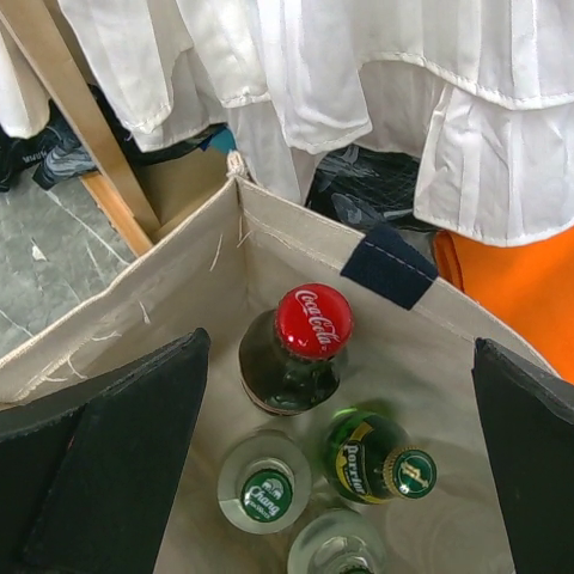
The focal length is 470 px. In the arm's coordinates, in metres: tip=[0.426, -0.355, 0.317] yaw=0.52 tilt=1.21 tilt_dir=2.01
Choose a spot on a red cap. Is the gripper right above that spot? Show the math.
Red cap: at (312, 322)
Where the gripper would land: (333, 352)
Offset right in the image ≈ -0.008 m
Offset up in the image ≈ 0.010 m
Image right, in the arm's axes = (cos(yaw), sin(yaw)) = (cos(0.52), sin(0.52)) = (0.868, 0.497)
Image up, in the arm's axes = (-sin(yaw), cos(yaw)) = (-0.497, 0.868)
Move = offset right × image right + offset up × image up = -0.008 × (0.868, 0.497) + 0.010 × (-0.497, 0.868) = (-0.012, 0.005) m
Goal = tip + move = (0.426, -0.355) + (-0.012, 0.005) = (0.414, -0.350) m
Distance to move = √((-0.012)² + 0.005²) = 0.013 m
Lined up (within 0.02 m)? 0.013 < 0.02, so yes
